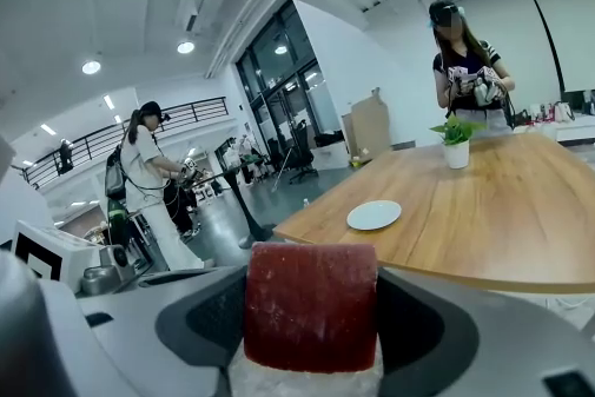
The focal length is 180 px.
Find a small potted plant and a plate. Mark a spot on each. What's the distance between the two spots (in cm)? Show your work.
Small potted plant: pixel (453, 141), depth ≈ 53.9 cm
Plate: pixel (374, 213), depth ≈ 50.7 cm
Offset in the image plane ≈ 41.0 cm
Depth offset = 53.9 − 50.7 = 3.2 cm
Distance = √(offset in the image plane² + depth offset²) = √(41.0² + 3.2²) = 41.1 cm
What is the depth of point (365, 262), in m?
0.08
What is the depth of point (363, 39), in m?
2.63
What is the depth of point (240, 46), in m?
4.69
